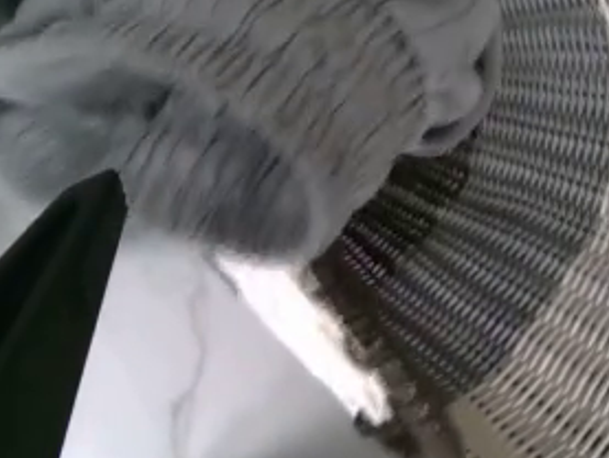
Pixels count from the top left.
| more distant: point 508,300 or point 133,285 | point 133,285 |
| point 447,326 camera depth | 0.582 m |
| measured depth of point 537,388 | 0.500 m |
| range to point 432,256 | 0.637 m |
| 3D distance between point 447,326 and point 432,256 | 0.079 m |
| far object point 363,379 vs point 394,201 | point 394,201 |
